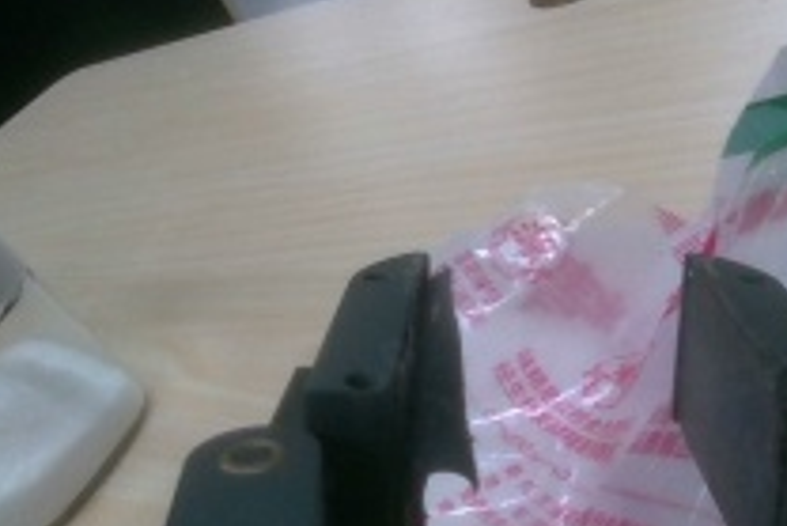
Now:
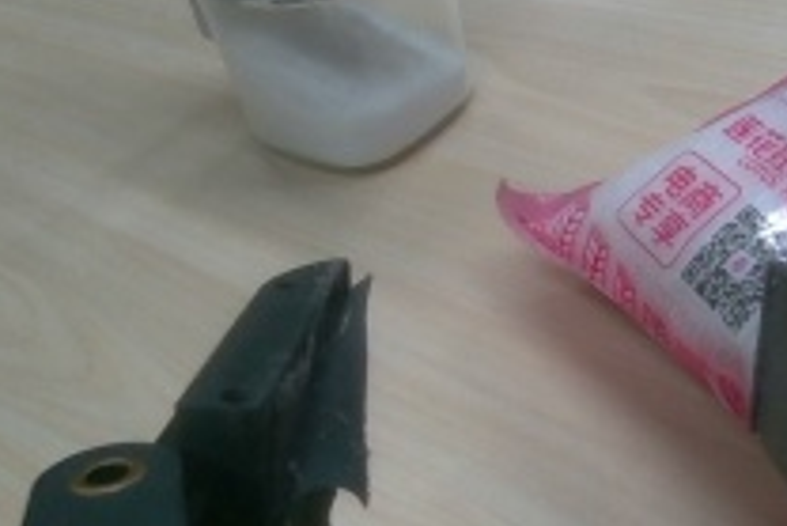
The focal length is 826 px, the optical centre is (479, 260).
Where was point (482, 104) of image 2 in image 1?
[159, 414]
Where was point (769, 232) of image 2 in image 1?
out of view
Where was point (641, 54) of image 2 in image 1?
[309, 307]
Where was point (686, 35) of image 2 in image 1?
[352, 270]
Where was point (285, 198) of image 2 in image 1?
out of view
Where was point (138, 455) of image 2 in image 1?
on the gripper
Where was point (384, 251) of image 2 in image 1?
out of view
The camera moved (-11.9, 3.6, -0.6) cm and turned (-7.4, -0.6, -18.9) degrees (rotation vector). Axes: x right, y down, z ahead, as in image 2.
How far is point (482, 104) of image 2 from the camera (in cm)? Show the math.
In image 1: (159, 414)
Lens distortion: small
With the camera's turn undone = (159, 414) rotated by (7.4, 0.6, 18.9) degrees = (156, 199)
Shift in x = 156 - 482 = -326 px
Pixels from centre = 156 - 479 = -323 px
Depth = (focal length · move right - pixels from centre · move ahead) / shift = (826 · (-11.9) - (-323) · (-0.6)) / (-326) = (-9829.4 - 193.8) / (-326) = -10023.2 / (-326) = 30.7 cm
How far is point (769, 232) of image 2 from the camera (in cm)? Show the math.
In image 1: out of view, so can't triangulate
Depth by eye ≈ 16.6 cm
